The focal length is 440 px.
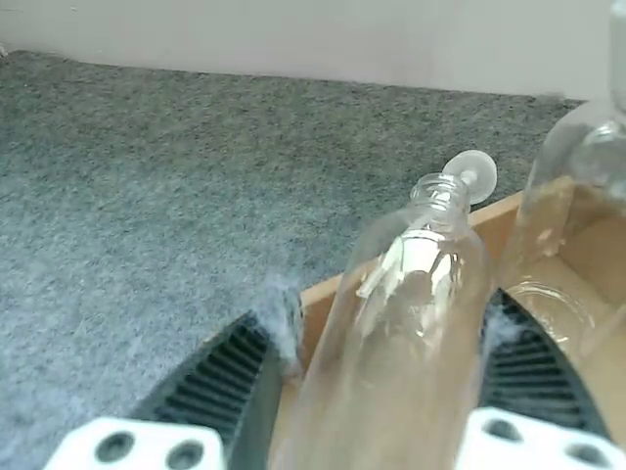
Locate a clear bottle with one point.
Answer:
[411, 312]

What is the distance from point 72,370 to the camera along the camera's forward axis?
7.32 inches

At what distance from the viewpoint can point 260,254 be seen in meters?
0.215

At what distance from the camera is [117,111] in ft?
1.042

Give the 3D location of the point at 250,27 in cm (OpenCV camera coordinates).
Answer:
(-4.3, -14.3, 30.7)

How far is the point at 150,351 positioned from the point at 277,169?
0.120m

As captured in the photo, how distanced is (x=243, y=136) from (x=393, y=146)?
0.095 meters

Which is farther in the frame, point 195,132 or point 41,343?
point 195,132

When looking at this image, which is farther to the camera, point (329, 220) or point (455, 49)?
point (455, 49)

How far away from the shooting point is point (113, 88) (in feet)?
1.115

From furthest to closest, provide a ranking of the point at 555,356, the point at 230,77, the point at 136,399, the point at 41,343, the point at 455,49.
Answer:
1. the point at 230,77
2. the point at 455,49
3. the point at 41,343
4. the point at 136,399
5. the point at 555,356

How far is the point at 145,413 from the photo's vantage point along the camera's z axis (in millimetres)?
84

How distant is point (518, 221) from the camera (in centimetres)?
16.9

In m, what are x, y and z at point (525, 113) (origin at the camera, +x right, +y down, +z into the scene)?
(0.126, -0.072, 0.262)

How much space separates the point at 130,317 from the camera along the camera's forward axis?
0.656 feet

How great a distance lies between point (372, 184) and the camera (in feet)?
0.778

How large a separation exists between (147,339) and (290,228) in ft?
0.275

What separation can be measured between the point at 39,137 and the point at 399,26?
25.2 centimetres
